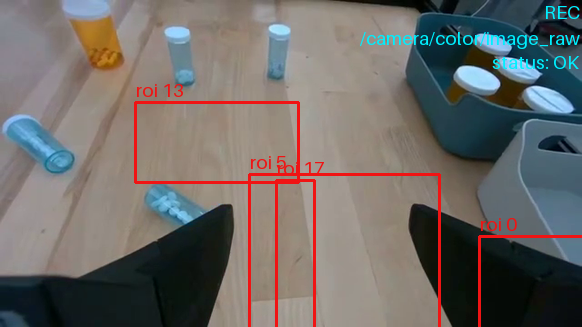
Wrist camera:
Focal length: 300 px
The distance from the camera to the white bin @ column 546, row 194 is 29.9 cm.
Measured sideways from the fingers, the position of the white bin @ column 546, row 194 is 24.9 cm right.
